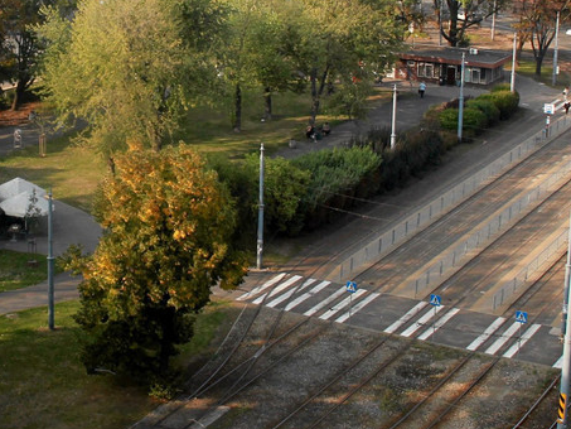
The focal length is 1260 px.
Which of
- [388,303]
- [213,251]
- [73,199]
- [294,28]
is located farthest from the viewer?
[294,28]

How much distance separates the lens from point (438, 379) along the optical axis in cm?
3930

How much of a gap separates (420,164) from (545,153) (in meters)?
8.87

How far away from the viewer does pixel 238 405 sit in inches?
1441

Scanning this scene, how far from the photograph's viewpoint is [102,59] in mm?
55715

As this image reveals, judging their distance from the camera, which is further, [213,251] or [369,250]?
[369,250]

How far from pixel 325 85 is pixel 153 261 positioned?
1352 inches

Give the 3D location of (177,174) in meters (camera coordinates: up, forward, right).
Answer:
(1.13, 35.70, -3.08)

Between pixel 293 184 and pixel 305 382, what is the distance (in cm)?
1352

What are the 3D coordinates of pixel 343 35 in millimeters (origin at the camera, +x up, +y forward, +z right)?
(9215, 65544, 2960)

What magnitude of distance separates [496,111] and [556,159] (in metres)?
6.82

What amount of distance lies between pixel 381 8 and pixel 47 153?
2138cm

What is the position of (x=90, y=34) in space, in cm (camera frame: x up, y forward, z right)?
(811, 5593, -877)

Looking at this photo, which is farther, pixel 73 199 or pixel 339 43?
pixel 339 43

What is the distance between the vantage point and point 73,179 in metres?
57.3

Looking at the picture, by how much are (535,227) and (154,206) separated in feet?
79.9

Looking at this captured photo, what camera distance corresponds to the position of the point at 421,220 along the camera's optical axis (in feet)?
180

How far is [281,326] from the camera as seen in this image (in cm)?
4263

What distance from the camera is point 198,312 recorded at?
38.0 m

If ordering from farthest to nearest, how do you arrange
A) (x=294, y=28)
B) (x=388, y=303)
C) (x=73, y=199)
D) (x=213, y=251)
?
(x=294, y=28), (x=73, y=199), (x=388, y=303), (x=213, y=251)

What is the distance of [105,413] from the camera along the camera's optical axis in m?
35.5

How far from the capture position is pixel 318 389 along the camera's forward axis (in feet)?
125

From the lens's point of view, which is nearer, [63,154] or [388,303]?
[388,303]
